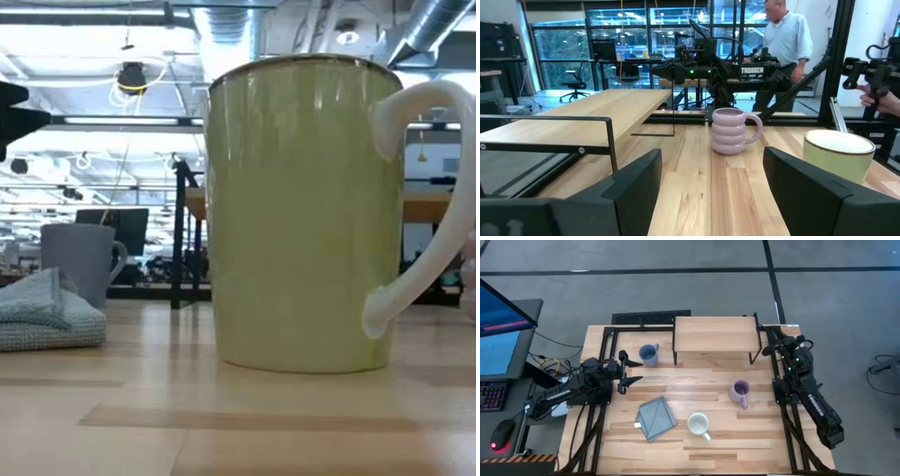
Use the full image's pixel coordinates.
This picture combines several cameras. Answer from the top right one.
jaw tips to the cream mug located at (837, 154) forward along the gripper's axis (inches) ... 6.7
the purple mug located at (733, 129) separation from fingertips (inches) ... 16.7
the cream mug located at (837, 154) left-right relation to gripper ... right
